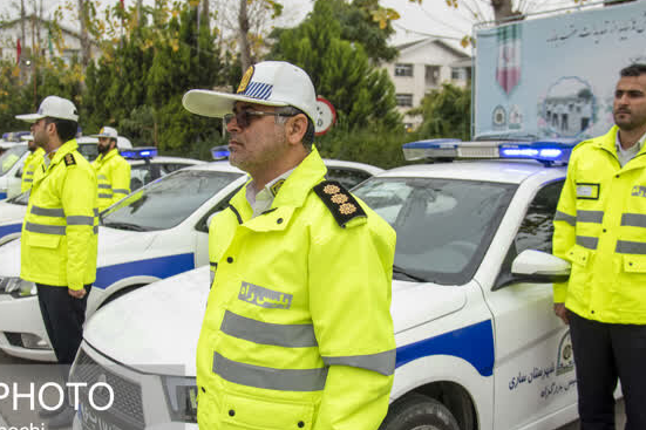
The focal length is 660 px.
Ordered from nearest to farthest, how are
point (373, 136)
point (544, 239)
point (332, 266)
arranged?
point (332, 266), point (544, 239), point (373, 136)

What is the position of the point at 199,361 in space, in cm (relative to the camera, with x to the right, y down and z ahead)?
(-35, 42, 187)

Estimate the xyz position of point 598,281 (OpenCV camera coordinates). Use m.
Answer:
(1.24, 0.30, 3.03)

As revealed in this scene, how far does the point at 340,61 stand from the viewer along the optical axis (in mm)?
17285

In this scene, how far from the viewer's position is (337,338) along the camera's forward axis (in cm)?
162

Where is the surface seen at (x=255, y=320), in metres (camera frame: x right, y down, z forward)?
(-0.18, 0.27, 1.68)

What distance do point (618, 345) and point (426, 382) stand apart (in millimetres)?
982

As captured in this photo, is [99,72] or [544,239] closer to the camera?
[544,239]

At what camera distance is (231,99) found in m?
1.86

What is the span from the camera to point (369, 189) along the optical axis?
416cm

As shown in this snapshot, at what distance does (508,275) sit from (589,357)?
1.72 feet

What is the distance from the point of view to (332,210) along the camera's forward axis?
168cm

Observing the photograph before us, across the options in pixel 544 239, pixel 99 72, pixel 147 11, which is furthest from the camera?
pixel 99 72

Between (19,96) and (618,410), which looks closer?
(618,410)

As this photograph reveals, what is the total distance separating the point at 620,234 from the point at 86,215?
2920 millimetres

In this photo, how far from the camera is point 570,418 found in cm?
353

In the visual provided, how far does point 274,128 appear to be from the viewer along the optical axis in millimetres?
1822

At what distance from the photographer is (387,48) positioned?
124ft

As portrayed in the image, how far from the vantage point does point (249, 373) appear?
5.51 ft

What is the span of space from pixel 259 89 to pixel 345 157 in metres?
10.1

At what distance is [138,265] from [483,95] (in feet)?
28.5

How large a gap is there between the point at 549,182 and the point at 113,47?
63.3ft

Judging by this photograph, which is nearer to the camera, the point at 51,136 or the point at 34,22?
the point at 51,136
